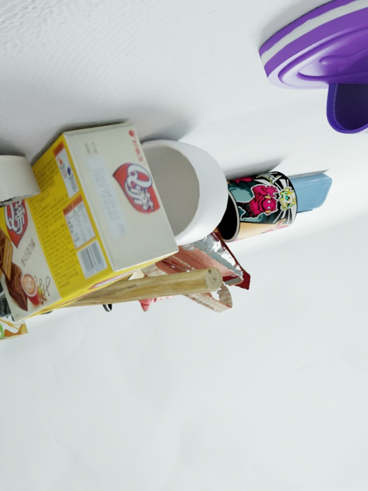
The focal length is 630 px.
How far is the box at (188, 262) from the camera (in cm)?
77.9
